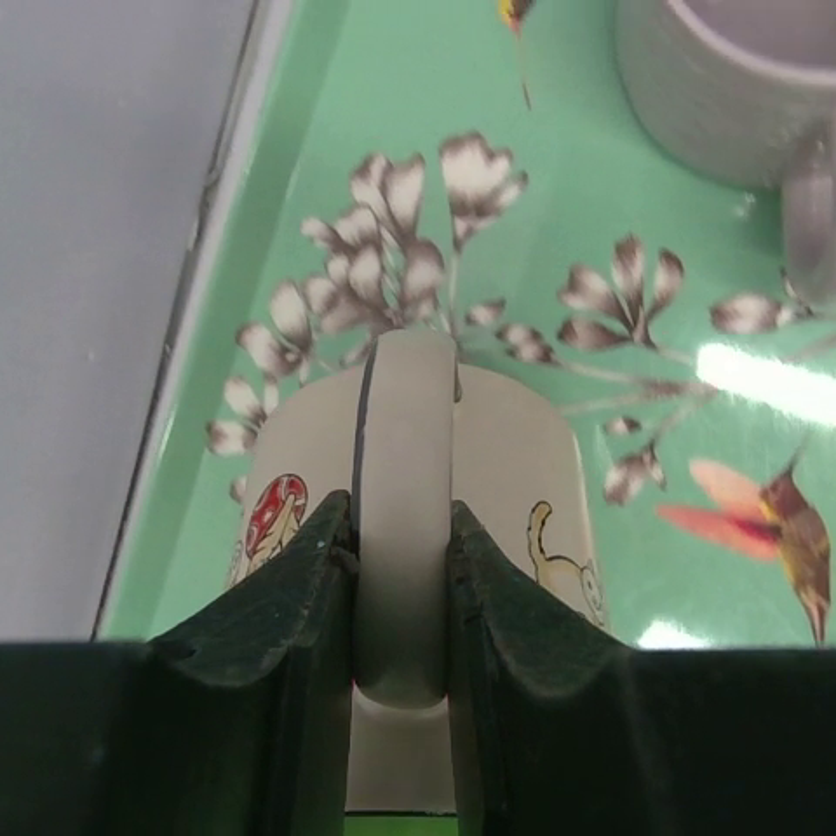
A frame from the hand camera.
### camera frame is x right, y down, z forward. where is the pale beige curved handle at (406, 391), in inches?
[0.0, -0.2, 5.3]

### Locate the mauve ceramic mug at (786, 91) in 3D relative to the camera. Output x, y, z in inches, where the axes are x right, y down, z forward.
[3.1, -2.8, 6.2]

